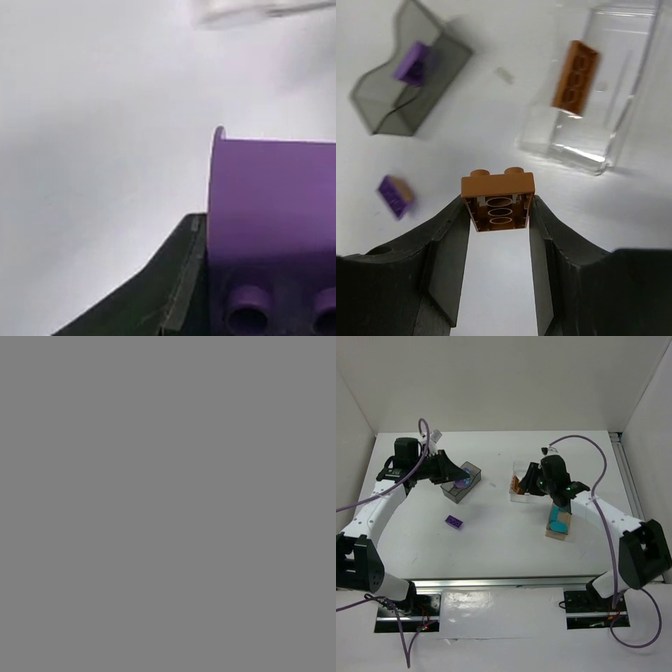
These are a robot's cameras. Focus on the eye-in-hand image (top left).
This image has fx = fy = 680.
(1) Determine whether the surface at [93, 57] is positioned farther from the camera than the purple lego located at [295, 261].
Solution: Yes
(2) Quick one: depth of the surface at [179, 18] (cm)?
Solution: About 39.0 cm
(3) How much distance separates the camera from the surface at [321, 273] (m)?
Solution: About 0.119 m
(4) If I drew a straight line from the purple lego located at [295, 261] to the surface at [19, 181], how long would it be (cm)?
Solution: About 24.3 cm
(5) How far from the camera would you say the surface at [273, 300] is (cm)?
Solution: About 12.2 cm
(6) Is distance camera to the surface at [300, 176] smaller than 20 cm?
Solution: Yes
